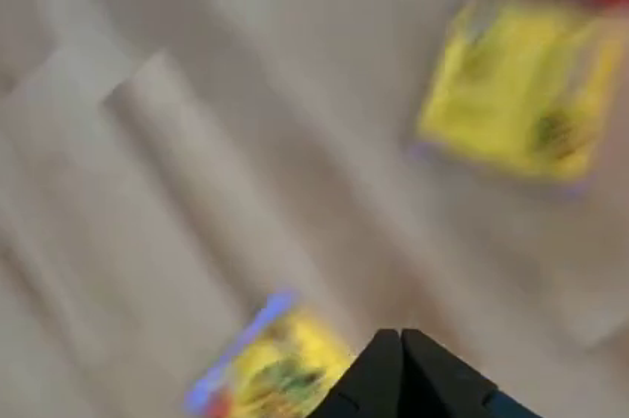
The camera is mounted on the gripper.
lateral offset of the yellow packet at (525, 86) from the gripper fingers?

Right 6.3 cm.

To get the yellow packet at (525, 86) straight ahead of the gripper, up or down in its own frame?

Up.

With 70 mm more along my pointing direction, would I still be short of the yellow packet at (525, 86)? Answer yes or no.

Yes.

